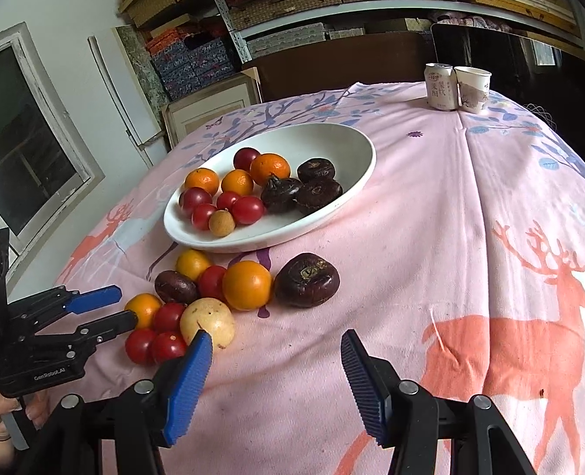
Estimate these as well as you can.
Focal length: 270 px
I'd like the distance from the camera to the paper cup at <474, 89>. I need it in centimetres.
34.8
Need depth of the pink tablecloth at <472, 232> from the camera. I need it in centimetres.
19.5
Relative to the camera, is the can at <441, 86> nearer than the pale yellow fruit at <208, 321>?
no
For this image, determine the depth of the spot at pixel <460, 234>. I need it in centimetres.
19.8
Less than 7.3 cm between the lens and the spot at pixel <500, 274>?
no
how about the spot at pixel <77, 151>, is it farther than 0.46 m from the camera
yes
